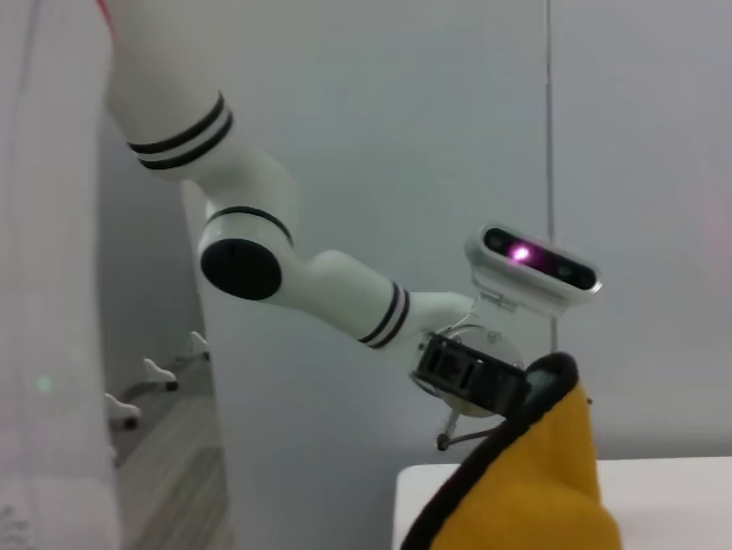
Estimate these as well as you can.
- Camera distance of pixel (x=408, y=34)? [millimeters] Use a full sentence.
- The image puts pixel (x=408, y=34) at a depth of 762 mm.
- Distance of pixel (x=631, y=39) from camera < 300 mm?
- no
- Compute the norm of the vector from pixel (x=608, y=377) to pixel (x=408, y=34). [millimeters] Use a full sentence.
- The direct distance between pixel (x=608, y=377) and pixel (x=408, y=34) works out to 458 mm.
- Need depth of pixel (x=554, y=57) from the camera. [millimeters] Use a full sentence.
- Seen from the camera, pixel (x=554, y=57) lies at a depth of 768 mm.
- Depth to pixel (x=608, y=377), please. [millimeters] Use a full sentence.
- From the viewpoint of this photo, pixel (x=608, y=377) is 858 mm away.
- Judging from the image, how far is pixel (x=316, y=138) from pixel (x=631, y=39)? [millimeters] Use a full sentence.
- Between pixel (x=316, y=138) and pixel (x=631, y=39), the distance is 347 mm.
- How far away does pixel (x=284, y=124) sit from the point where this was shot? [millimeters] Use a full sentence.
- The scene depth at pixel (x=284, y=124) is 786 mm.
